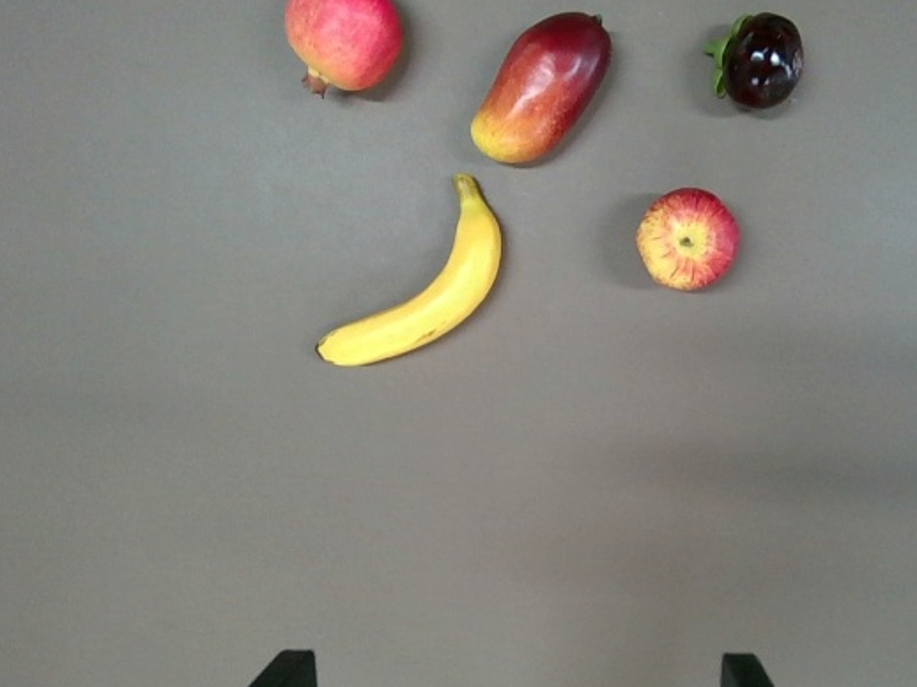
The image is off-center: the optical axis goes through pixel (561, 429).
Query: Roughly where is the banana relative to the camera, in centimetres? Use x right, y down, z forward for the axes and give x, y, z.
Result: -13.9, -7.7, 55.3
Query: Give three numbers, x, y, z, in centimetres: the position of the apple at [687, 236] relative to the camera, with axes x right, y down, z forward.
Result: 9.1, -14.0, 49.6
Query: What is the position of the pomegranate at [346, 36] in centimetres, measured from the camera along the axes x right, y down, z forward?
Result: -15.1, -27.5, 47.6
